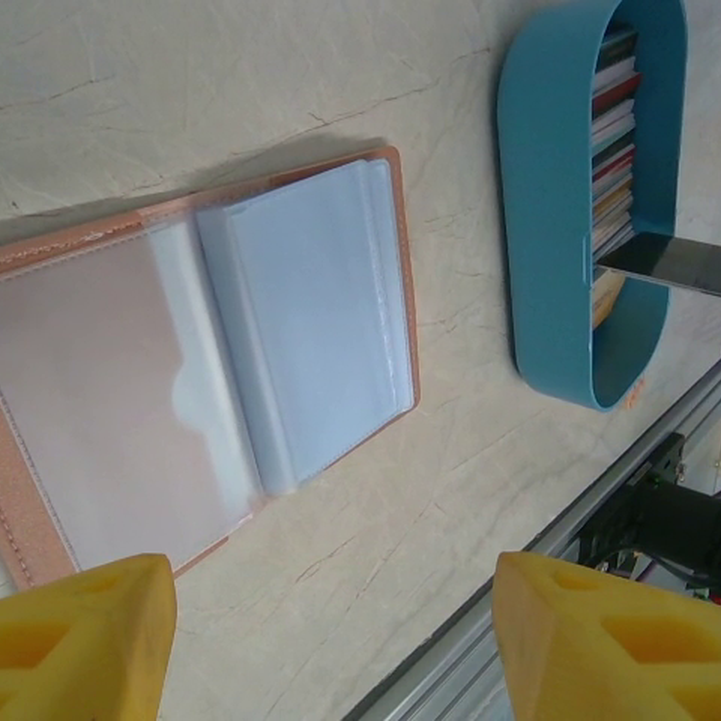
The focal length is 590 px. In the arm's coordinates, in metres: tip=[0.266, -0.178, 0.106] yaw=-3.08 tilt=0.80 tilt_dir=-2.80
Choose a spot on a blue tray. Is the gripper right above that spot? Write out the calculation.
Blue tray: pixel (579, 364)
Where the gripper would land: (98, 442)
Error right in the picture: about 0.208 m
Error up in the picture: about -0.012 m, ignoring height (the point only appears above the landing spot because of the viewpoint)
Picture right, in the arm's axes = (cos(yaw), sin(yaw)) = (cos(-3.08), sin(-3.08)) = (-0.998, -0.062)
Picture up, in the arm's axes = (-sin(yaw), cos(yaw)) = (0.062, -0.998)
Move = error right * picture right + error up * picture up = 0.208 * (-0.998, -0.062) + (-0.012) * (0.062, -0.998) = (-0.208, -0.001) m
New position = tip + move = (0.266, -0.178) + (-0.208, -0.001) = (0.058, -0.179) m
Distance to move = sqrt((-0.208)^2 + (-0.001)^2) = 0.208 m
Lined up (within 0.02 m)? 0.208 >= 0.02, so no
